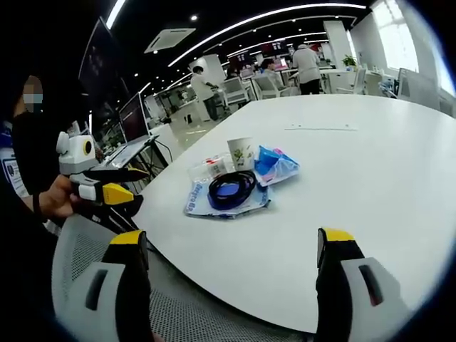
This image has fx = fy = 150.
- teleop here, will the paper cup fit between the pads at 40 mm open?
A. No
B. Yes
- A.
